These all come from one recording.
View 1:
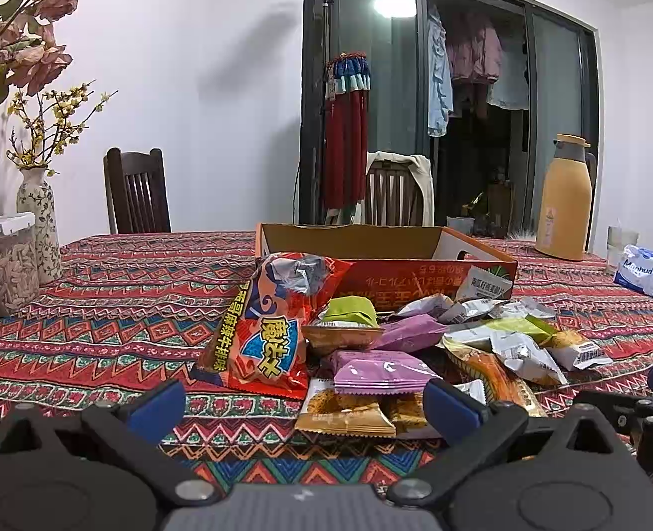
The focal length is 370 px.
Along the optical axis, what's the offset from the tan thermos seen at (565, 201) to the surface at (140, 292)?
-11.7 in

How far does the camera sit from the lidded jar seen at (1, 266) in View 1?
13.4 in

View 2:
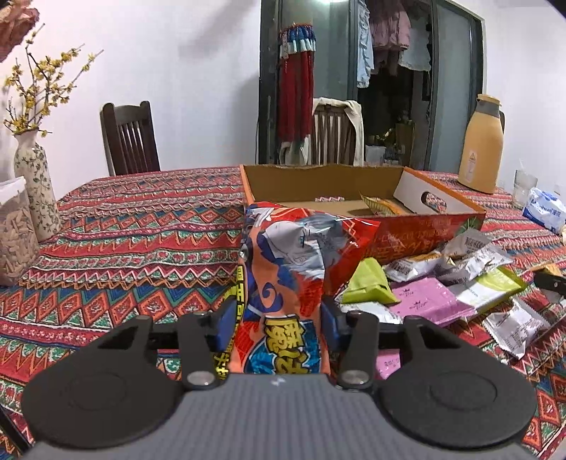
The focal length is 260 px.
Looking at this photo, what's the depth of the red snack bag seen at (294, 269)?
5.3 in

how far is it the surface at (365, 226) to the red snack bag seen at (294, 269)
1.9 in

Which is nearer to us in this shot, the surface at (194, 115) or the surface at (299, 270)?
the surface at (299, 270)

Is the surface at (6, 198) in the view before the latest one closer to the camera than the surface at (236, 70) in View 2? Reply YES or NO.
YES

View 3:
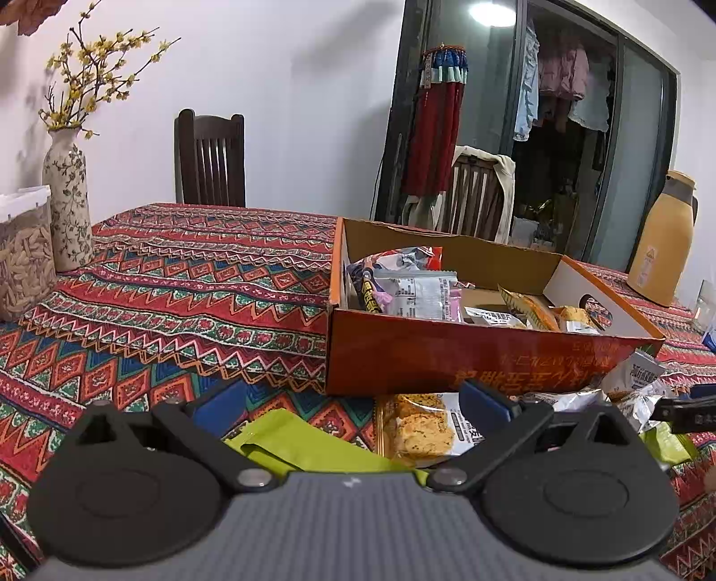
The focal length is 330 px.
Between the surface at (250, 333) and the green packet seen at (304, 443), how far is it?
5.5 in

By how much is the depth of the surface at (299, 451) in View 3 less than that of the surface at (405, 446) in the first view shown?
2.6 in

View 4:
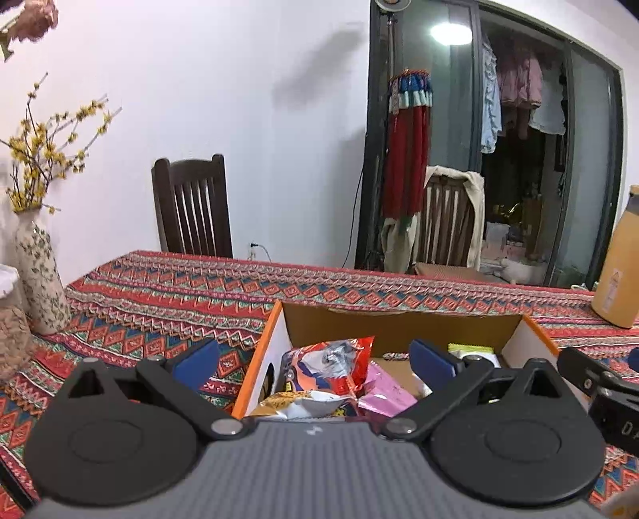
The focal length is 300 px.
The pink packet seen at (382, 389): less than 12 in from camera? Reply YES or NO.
YES

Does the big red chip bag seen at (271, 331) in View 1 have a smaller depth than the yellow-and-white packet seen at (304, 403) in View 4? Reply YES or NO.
NO

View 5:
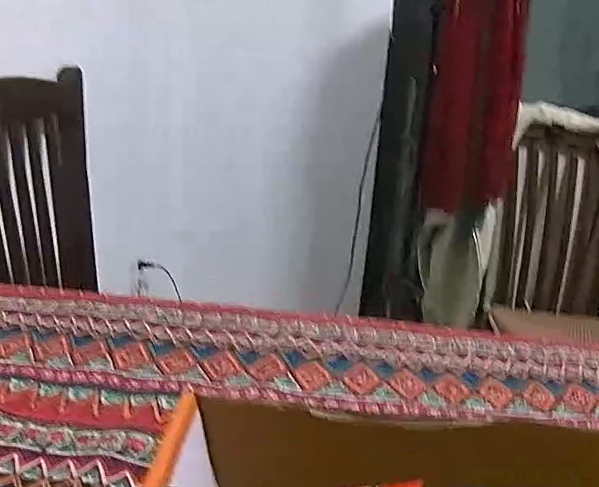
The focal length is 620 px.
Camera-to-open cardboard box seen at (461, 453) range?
11.2 in

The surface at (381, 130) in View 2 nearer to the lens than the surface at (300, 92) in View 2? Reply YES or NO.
NO

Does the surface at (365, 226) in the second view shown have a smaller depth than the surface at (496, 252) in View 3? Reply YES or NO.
YES

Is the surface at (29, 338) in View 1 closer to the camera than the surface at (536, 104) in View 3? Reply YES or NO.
YES

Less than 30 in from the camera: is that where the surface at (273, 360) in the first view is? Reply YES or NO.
YES

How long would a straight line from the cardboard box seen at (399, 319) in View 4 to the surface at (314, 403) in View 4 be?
7.0 in

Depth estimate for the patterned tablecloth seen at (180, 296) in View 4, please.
18.7 in

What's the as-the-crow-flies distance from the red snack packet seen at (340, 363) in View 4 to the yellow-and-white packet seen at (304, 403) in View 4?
3.2 in

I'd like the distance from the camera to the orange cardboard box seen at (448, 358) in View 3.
8.2 in

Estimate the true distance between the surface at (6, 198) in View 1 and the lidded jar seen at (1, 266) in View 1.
9.5 in

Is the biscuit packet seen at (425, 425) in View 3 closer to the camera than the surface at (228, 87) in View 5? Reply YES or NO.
YES

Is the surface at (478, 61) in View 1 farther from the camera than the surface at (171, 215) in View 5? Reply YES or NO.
YES

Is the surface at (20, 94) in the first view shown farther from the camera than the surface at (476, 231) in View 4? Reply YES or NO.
NO

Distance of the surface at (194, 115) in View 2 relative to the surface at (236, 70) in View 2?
18.0 in

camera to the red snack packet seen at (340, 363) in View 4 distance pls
10.5 in

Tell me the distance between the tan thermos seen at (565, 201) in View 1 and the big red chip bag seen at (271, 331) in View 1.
31.8 in

